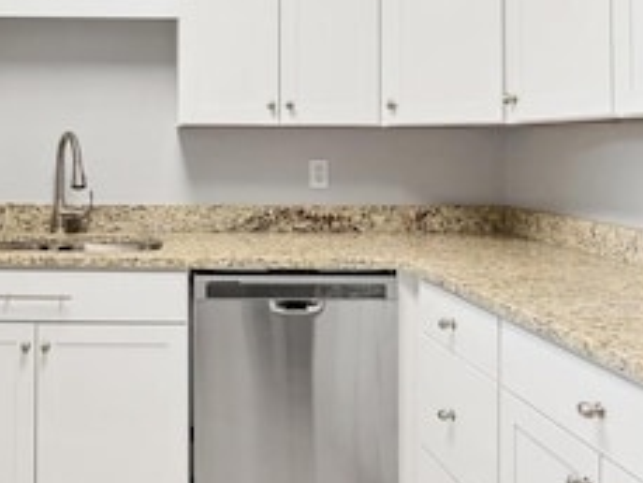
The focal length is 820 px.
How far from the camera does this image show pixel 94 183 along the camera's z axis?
3.06m

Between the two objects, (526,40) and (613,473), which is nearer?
(613,473)

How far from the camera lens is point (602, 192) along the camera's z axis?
8.83ft

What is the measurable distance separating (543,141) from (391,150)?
536 mm

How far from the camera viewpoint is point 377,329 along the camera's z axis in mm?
2612

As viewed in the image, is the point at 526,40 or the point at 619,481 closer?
the point at 619,481

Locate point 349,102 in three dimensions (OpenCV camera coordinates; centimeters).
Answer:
(9, -50, 300)

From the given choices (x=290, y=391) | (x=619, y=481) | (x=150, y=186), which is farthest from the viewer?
(x=150, y=186)

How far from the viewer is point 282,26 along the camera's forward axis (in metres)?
2.91

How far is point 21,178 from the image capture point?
9.83 feet

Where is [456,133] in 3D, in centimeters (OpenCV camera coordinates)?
(49, -43, 333)

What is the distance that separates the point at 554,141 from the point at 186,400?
4.90 ft

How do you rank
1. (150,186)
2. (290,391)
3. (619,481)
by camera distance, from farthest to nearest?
(150,186), (290,391), (619,481)

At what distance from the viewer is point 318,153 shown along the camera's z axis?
3242 millimetres

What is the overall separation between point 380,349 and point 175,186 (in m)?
1.03

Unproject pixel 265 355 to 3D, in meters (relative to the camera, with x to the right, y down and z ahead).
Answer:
(-0.19, 0.33, 2.54)

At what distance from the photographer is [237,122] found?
293 cm

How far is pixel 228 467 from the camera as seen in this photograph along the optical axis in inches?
102

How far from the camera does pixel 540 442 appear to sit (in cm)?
186

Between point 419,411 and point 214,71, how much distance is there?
1287mm

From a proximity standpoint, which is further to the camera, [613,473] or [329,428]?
[329,428]

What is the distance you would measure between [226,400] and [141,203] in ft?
3.02

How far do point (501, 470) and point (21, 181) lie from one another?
1923 millimetres
